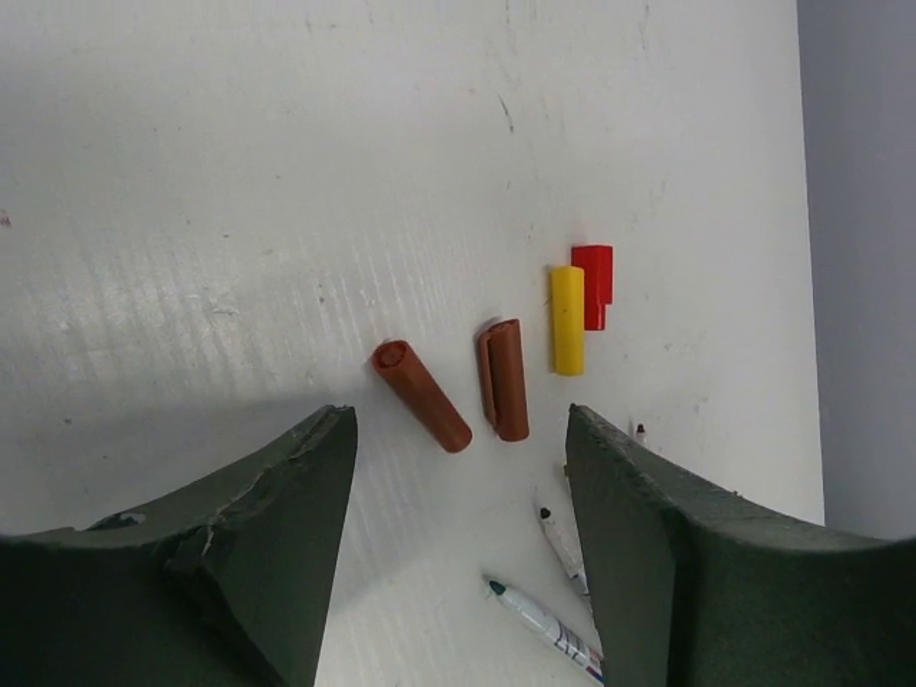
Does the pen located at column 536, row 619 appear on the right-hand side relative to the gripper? yes
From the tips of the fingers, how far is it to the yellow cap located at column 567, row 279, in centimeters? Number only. 8
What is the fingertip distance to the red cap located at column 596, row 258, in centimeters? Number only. 10
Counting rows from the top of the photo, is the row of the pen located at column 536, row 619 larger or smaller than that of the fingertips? larger
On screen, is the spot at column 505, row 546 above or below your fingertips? below
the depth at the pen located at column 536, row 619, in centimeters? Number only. 21
